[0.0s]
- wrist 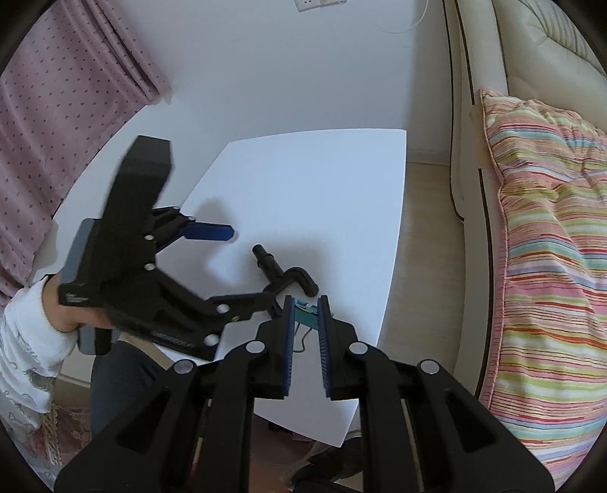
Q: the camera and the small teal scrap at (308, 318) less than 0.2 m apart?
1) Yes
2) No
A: 1) Yes
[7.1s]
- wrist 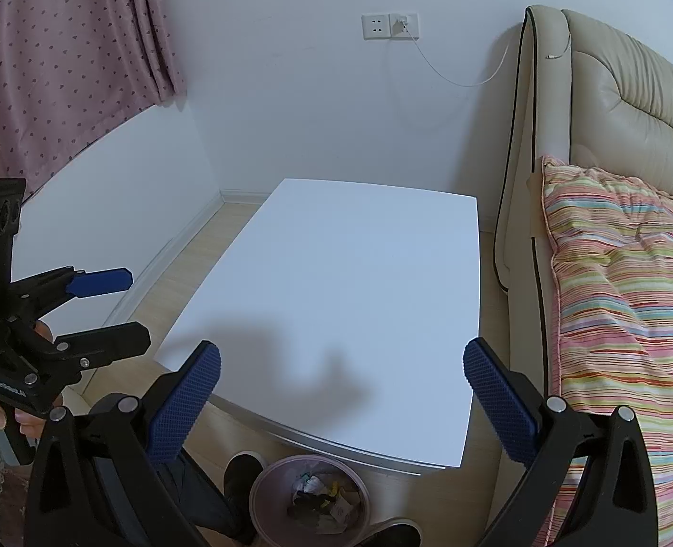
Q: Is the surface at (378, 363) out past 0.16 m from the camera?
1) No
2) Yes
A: 2) Yes
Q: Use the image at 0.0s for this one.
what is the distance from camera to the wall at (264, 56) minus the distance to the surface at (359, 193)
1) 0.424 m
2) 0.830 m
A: 1) 0.424 m
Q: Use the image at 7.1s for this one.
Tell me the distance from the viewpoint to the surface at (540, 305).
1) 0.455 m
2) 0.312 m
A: 1) 0.455 m
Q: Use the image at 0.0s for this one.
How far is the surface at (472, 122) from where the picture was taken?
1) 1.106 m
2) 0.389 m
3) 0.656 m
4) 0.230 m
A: 2) 0.389 m
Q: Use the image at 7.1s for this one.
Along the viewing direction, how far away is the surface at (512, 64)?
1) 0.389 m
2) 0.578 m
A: 2) 0.578 m
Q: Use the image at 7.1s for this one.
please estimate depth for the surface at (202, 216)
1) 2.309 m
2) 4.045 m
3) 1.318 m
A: 3) 1.318 m
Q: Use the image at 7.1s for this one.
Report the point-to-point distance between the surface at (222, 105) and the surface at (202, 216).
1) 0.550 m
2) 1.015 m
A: 1) 0.550 m
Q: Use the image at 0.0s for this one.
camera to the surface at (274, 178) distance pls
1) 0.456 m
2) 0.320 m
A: 2) 0.320 m
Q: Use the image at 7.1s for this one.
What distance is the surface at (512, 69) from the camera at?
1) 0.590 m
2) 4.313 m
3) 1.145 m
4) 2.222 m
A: 1) 0.590 m
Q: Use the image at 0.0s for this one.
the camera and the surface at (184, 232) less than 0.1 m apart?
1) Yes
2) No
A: 2) No
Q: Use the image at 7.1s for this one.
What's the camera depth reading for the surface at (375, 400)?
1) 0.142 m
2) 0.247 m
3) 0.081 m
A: 2) 0.247 m
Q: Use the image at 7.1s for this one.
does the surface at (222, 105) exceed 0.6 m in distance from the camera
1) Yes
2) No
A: 1) Yes
